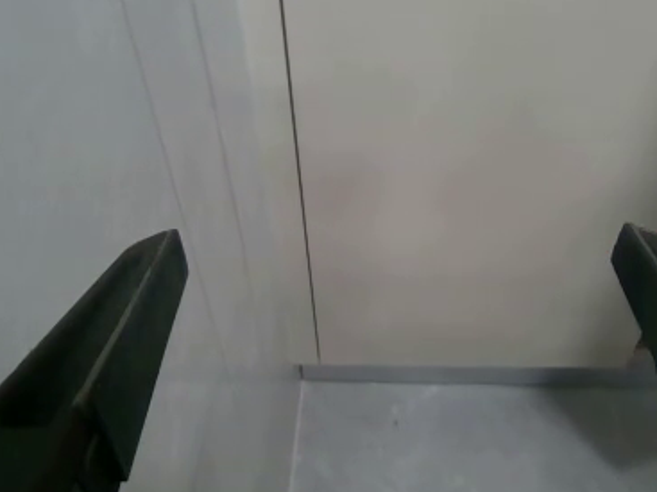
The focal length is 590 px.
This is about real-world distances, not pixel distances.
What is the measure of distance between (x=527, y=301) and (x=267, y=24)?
404 millimetres

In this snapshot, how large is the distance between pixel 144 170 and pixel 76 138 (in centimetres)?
5.5

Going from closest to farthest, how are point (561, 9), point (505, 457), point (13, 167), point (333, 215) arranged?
point (13, 167) < point (561, 9) < point (333, 215) < point (505, 457)

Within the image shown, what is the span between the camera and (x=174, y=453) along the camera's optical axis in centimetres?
31.1

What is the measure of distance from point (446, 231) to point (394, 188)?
0.076m

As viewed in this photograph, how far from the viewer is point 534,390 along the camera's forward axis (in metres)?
0.807

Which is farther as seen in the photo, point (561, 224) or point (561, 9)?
point (561, 224)

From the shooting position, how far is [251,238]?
49.0 cm

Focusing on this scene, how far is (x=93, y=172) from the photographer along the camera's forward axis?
221 millimetres

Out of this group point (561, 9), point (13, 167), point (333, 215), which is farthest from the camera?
point (333, 215)

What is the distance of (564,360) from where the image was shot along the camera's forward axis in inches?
27.95

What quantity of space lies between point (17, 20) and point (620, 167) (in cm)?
50.2

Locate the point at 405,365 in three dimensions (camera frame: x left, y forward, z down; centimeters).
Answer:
(-9.6, 72.2, 15.1)

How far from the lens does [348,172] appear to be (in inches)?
21.22

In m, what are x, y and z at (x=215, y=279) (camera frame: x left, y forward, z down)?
(0.072, 0.378, 0.022)

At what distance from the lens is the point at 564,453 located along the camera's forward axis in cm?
74.3

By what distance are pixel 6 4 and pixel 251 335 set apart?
35.1 centimetres

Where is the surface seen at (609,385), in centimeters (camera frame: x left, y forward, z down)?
(-40.2, 80.2, 20.0)

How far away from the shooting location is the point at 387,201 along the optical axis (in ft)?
1.830

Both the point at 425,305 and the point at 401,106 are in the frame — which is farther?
the point at 425,305

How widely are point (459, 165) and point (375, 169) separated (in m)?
0.077

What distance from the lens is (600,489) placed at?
71.0 cm

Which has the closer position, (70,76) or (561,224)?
(70,76)
